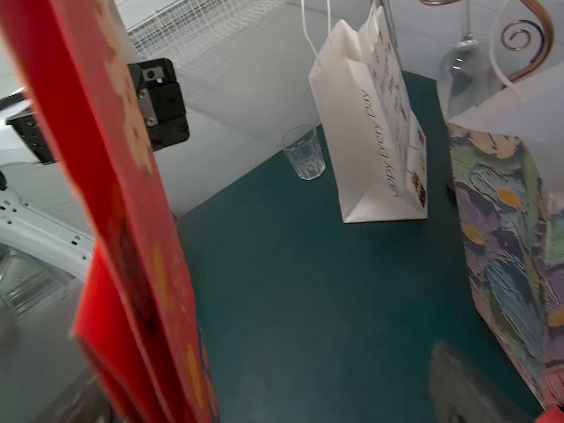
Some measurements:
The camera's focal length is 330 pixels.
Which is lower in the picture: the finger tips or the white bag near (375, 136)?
The finger tips
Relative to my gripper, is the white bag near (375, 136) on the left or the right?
Right
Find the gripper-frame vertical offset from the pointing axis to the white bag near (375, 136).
Down by 8.1 centimetres
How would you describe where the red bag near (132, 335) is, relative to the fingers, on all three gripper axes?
Left by 2.7 centimetres, up by 3.6 centimetres, back by 2.0 centimetres
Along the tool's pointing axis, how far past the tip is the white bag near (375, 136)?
About 40.3 centimetres
